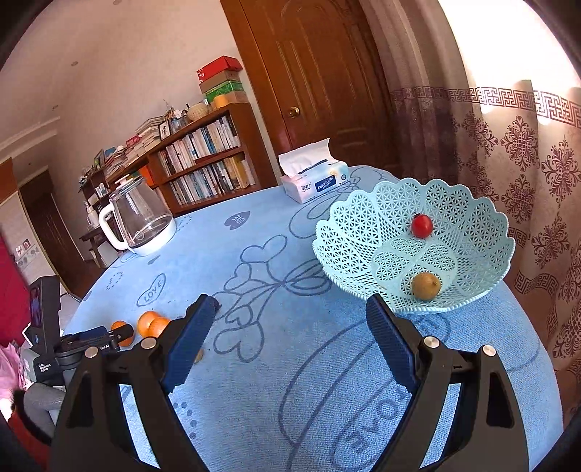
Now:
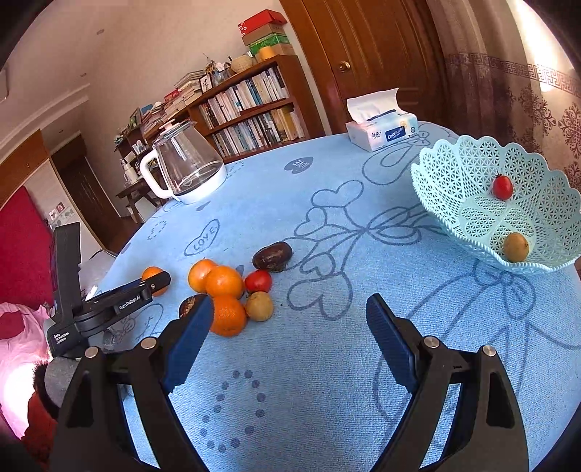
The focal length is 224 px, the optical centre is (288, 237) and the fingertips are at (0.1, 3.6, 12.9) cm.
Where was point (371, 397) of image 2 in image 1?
[277, 425]
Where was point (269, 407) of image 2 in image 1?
[199, 431]
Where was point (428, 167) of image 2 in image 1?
[340, 219]
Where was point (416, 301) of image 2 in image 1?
[318, 345]
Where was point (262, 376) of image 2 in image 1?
[194, 407]
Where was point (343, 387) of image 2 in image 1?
[254, 416]
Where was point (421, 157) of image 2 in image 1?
[331, 211]
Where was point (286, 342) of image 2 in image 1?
[212, 380]
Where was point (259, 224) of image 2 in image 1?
[197, 279]
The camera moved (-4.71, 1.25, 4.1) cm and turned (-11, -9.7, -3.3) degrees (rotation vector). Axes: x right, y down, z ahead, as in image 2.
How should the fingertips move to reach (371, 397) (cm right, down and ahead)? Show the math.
Same point in image 1: (277, 425)
Lens distortion: too large to triangulate
Estimated depth: about 11.2 cm
Right of the camera: about 5.5 cm
Down from the camera: about 10.5 cm
From the fingertips = (right, down, depth) - fingertips = (5.5, 10.5, 11.2) - (0.1, 3.6, 12.9) = (5.4, 6.9, -1.7) cm
Between the fingers? no
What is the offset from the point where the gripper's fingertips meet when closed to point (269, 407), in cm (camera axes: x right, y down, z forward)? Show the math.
Same point in image 1: (199, 431)
Lens distortion: too large to triangulate
Estimated depth: about 12.8 cm
Right of the camera: about -1.3 cm
Down from the camera: about 12.4 cm
From the fingertips = (right, down, depth) - fingertips = (-1.3, 12.4, 12.8) - (0.1, 3.6, 12.9) = (-1.4, 8.8, -0.1) cm
Between the fingers? no
